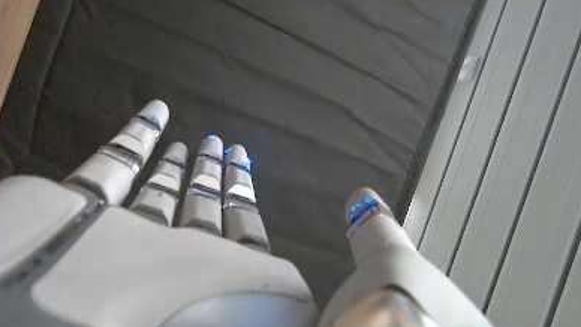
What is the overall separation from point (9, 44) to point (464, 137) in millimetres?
1755

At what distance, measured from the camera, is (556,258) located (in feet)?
3.917

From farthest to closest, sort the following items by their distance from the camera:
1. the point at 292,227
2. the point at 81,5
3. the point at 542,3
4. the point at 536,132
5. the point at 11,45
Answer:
the point at 542,3 > the point at 536,132 > the point at 292,227 > the point at 81,5 > the point at 11,45

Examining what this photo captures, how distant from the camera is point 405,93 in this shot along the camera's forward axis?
76.3 cm

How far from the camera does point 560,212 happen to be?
1.226 m

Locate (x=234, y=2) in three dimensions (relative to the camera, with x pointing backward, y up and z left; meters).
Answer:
(-0.630, 0.289, 0.111)

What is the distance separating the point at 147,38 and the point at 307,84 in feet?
1.060

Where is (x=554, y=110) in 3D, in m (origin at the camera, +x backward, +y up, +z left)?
(-1.348, 0.185, -0.964)

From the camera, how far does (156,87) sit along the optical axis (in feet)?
1.978

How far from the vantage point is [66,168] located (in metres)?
0.572

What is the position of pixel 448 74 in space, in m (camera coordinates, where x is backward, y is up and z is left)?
(-0.791, 0.187, -0.350)

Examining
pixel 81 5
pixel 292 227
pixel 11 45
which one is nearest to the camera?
pixel 11 45

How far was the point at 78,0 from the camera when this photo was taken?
0.547m

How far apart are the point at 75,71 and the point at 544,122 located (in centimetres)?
155.5

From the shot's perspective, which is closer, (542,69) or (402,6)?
(402,6)

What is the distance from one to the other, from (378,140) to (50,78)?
0.655 m

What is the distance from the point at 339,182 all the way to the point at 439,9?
415 millimetres

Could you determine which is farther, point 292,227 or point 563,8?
point 563,8

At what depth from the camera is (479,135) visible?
161.6 cm

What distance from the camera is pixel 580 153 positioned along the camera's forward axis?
1227 millimetres

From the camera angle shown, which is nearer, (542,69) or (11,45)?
(11,45)

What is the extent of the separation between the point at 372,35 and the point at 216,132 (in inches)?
14.99

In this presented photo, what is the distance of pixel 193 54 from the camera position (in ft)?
2.025
